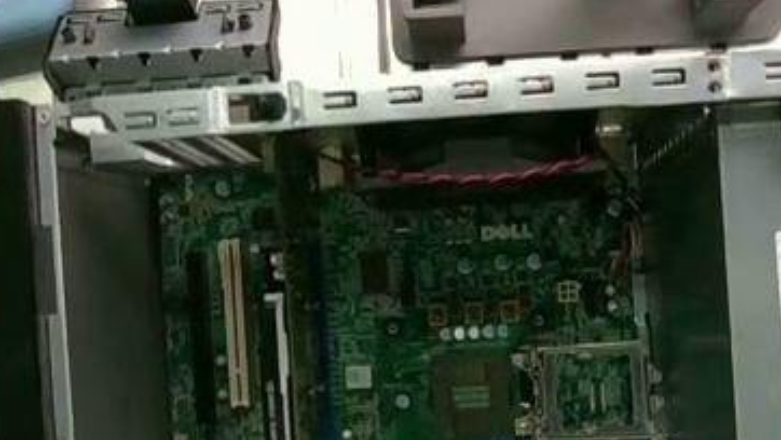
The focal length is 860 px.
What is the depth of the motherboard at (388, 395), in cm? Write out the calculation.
Real span ≈ 24.5 cm
Opposite edges: (172, 407), (648, 381)
Span in the image = sqrt((648 - 172)^2 + (407 - 381)^2) = 477 px
Depth = focal length * real span / span in the image = 860 * 24.5 / 477 = 44.2 cm
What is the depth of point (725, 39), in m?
0.449
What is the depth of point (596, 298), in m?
0.437
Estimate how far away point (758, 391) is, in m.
0.298
